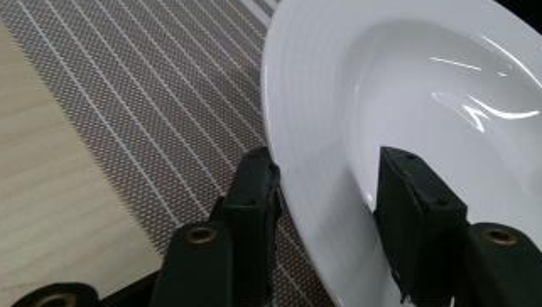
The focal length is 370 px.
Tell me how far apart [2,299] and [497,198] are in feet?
0.673

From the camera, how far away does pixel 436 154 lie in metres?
0.173

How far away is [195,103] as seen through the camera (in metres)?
0.202

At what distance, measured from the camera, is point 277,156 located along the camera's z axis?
0.095 meters

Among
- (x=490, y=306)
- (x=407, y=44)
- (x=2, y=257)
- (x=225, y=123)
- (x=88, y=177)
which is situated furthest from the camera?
(x=225, y=123)

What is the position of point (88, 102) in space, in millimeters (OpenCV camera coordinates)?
(-85, -24, 179)

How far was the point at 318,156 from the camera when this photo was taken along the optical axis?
10.1cm

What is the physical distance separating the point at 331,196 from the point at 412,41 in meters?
0.122

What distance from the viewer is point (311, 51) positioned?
0.426 ft

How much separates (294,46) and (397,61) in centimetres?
7.9

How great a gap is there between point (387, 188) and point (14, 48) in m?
0.188

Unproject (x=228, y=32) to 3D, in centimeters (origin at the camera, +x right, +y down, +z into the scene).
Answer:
(-2.8, -8.2, 25.3)

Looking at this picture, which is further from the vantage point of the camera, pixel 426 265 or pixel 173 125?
pixel 173 125

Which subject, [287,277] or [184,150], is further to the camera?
[184,150]

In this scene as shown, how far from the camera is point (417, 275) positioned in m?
0.074

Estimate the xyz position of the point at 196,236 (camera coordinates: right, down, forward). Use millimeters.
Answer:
(-14, 16, 72)

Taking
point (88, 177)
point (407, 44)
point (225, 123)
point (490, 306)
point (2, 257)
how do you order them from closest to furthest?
point (490, 306), point (2, 257), point (88, 177), point (407, 44), point (225, 123)

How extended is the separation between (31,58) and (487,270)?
20.6 centimetres

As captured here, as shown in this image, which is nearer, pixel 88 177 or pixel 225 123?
pixel 88 177

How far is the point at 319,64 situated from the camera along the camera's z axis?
130mm

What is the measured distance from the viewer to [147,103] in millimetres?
191

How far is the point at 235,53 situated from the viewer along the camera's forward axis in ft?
0.794

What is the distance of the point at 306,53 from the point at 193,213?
0.083 meters
